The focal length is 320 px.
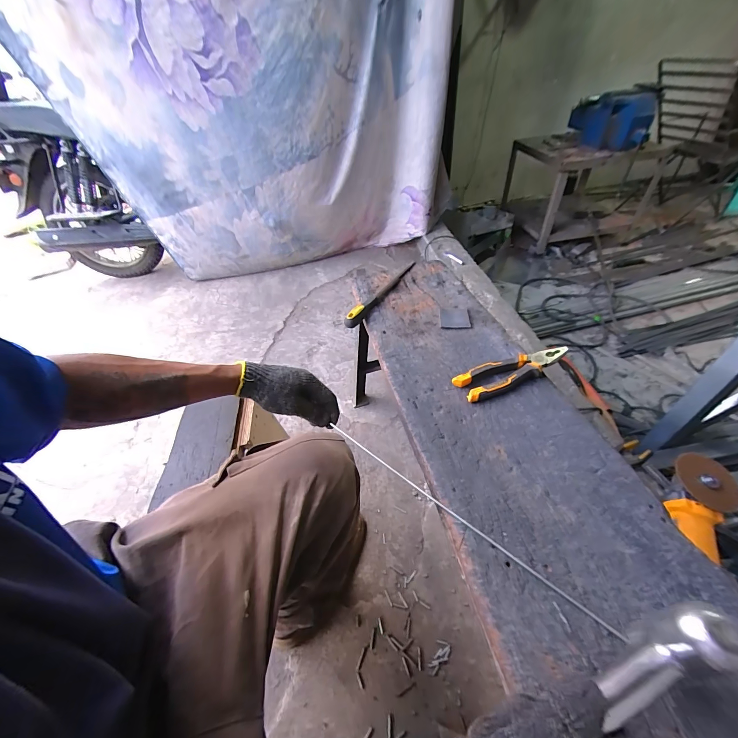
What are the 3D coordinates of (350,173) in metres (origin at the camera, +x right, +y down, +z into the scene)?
(-0.089, -0.923, 1.528)

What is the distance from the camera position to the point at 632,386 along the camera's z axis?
4.396 ft

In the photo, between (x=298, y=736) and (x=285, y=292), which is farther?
(x=285, y=292)

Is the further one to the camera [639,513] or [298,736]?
[298,736]

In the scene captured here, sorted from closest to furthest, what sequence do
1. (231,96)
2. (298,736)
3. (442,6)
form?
1. (298,736)
2. (231,96)
3. (442,6)

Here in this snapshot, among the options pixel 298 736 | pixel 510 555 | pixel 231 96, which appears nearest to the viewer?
pixel 510 555

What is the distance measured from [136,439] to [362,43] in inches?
64.08

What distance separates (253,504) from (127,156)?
1537 mm

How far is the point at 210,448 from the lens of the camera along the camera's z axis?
0.633 metres

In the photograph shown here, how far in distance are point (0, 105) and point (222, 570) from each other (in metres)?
2.047

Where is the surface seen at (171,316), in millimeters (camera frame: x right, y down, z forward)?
(-957, -257, 1573)

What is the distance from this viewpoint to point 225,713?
10.61 inches

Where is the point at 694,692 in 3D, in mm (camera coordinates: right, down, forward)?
(272, 271, 271)

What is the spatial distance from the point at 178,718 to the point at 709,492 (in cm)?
83.4

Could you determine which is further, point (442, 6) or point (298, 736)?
point (442, 6)

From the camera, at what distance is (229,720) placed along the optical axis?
0.268m

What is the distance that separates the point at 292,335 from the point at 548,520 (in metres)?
1.169

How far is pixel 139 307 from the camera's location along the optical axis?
174.2 cm

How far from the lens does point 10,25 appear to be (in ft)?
3.252

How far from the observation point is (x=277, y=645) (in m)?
0.613

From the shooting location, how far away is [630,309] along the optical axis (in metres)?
1.631

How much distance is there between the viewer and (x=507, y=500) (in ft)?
1.312

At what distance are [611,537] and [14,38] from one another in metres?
1.957
